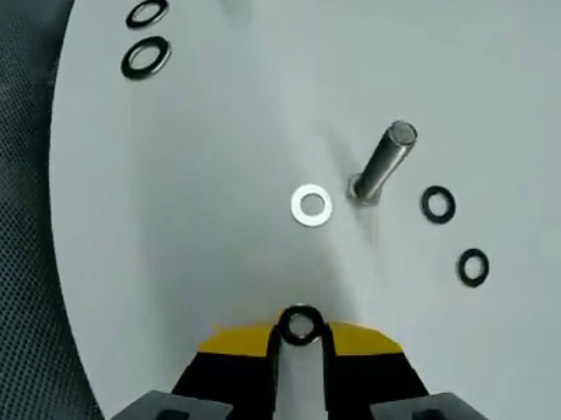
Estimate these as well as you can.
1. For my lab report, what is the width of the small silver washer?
Probably around 0.7 inches.
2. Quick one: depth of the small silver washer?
Maybe 5.5 inches.
